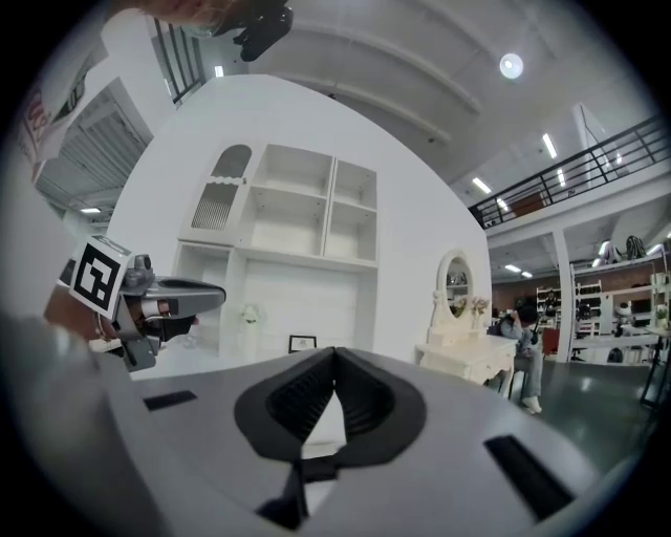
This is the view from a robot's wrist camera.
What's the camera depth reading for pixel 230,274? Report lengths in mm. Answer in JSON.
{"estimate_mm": 598}
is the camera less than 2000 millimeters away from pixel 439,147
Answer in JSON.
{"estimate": false}
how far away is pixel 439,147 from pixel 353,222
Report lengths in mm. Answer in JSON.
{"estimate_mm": 5459}
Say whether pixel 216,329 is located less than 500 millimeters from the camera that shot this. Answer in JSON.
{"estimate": false}
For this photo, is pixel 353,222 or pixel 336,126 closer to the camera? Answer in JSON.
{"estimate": "pixel 353,222"}
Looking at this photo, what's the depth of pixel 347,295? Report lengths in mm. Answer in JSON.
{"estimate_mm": 991}
